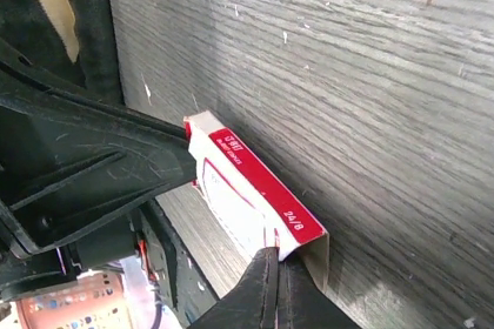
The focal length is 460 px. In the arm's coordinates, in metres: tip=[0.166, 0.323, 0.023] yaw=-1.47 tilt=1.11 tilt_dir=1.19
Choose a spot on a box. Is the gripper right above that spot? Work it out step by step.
Box: pixel (253, 206)
Going straight down, the gripper lands at: (318, 248)
Error right in the picture ≈ -0.014 m
Error up in the picture ≈ 0.014 m
Picture right, in the arm's axes = (cos(yaw), sin(yaw)) = (cos(-1.47), sin(-1.47)) = (0.101, -0.995)
Picture up, in the arm's axes = (-sin(yaw), cos(yaw)) = (0.995, 0.101)
Move = error right · picture right + error up · picture up = -0.014 · (0.101, -0.995) + 0.014 · (0.995, 0.101) = (0.013, 0.015) m
New position = tip + move = (0.166, 0.323) + (0.013, 0.015) = (0.179, 0.338) m
Length of the move = √(0.013² + 0.015²) = 0.01985 m
Lined up (within 0.02 m)? 0.01985 < 0.02, so yes
